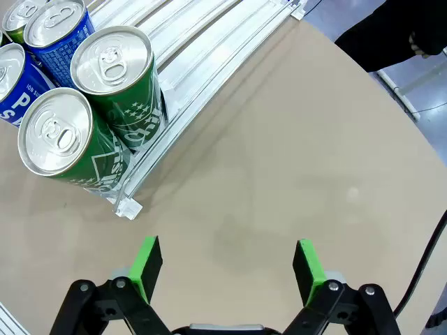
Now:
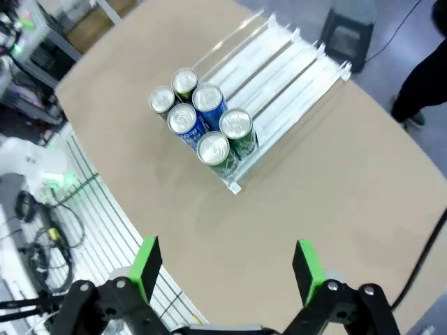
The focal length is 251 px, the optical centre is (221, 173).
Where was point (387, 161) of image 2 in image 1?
[373, 133]
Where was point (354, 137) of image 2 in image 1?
[324, 98]
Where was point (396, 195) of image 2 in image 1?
[390, 182]
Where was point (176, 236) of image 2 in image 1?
[52, 302]
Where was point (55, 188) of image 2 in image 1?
out of view
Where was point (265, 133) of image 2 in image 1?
[178, 97]
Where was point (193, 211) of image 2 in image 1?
[67, 259]
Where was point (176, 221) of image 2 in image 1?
[45, 278]
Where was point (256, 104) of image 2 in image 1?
[158, 51]
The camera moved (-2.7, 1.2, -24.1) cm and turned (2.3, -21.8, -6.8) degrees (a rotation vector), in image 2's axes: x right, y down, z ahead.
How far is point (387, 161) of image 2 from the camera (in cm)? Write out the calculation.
In image 1: (373, 133)
Lens distortion: too large to triangulate
Depth ≈ 45.0 cm
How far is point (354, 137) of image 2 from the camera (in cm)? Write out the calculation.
In image 1: (324, 98)
Lens distortion: too large to triangulate
Depth ≈ 47.5 cm
